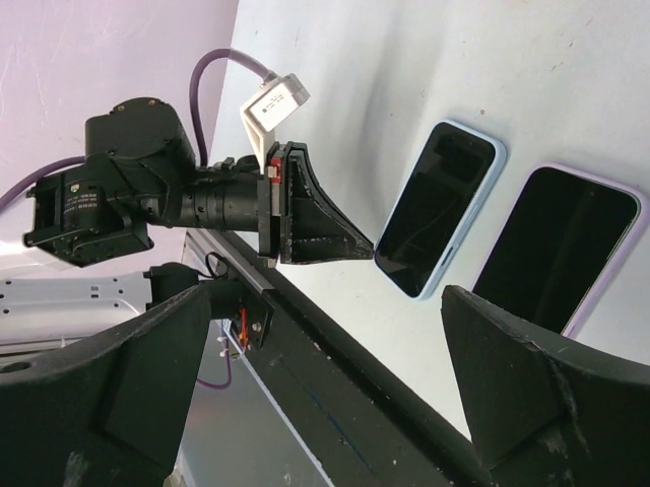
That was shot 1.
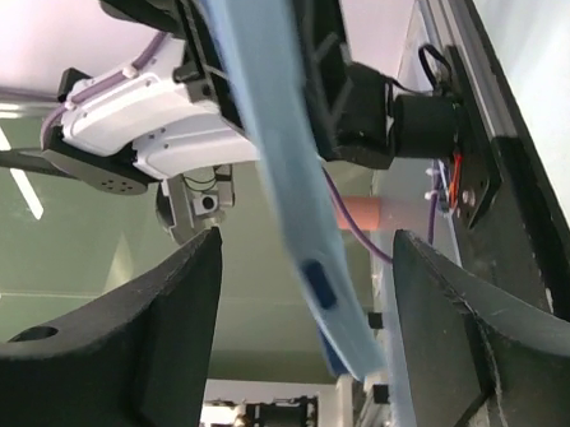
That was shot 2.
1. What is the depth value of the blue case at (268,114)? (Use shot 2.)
10.4 centimeters.
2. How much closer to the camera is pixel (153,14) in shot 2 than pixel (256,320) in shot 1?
29.0 centimeters.
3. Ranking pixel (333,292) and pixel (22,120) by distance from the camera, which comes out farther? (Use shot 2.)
Pixel (22,120).
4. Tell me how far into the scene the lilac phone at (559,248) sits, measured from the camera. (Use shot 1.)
25.7 centimeters.
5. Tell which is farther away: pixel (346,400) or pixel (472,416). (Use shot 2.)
Pixel (346,400).
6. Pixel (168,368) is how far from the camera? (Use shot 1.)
10.9 centimeters.
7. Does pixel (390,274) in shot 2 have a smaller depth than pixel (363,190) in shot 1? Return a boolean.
False
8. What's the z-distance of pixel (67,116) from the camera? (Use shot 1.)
67.3 centimeters.
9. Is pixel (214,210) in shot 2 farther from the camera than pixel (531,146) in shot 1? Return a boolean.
True
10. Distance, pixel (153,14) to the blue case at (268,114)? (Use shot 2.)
23.1 centimeters.
